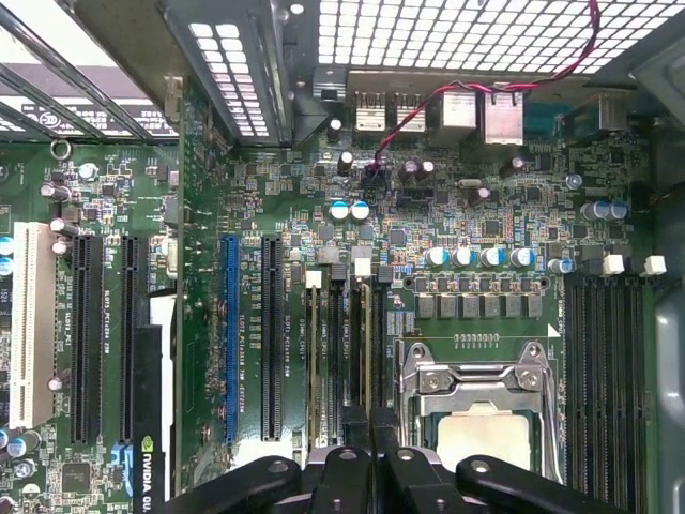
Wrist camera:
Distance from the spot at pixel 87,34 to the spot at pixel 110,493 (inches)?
7.3
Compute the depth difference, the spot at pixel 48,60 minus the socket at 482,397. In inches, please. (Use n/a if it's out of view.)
-2.8
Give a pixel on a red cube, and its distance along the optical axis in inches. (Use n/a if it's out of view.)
n/a
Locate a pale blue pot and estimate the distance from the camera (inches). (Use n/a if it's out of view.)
n/a
